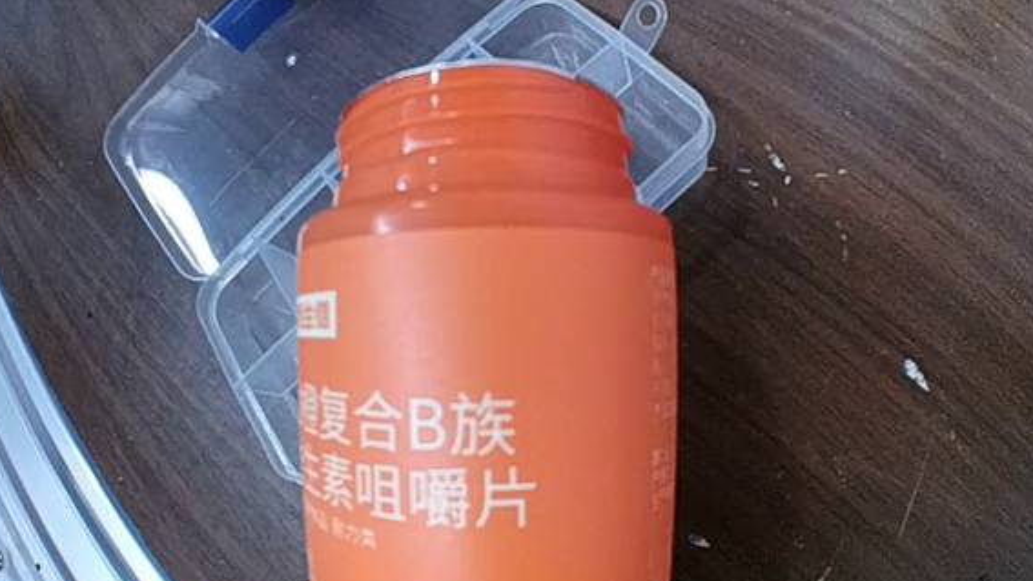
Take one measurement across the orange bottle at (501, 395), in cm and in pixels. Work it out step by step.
Actual size: about 4.4 cm
Edge pixels: (299, 395), (675, 395)
Apparent size = 675 - 299 = 376 px
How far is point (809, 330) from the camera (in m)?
0.13
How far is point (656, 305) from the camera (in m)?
0.07
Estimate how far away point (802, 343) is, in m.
0.13
